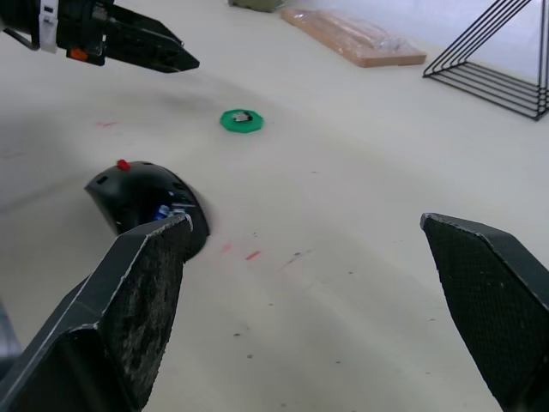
### How far back from the lens is pixel (377, 54)?
(A) 87.4 cm
(B) 54.5 cm
B

### From where this photo was taken, how far away is pixel (489, 324)?
(A) 7.0 cm
(B) 2.3 cm
(C) 4.8 cm
(D) 3.3 cm
A

### Now find how far pixel (521, 94) is from pixel (489, 324).
(A) 58.1 cm
(B) 91.0 cm
A

### Out of pixel (248, 245) and pixel (148, 269), which is closer in?
(A) pixel (148, 269)
(B) pixel (248, 245)
A

### I need to know which of pixel (539, 283) and pixel (360, 338) is farther from the camera.
(A) pixel (539, 283)
(B) pixel (360, 338)
B

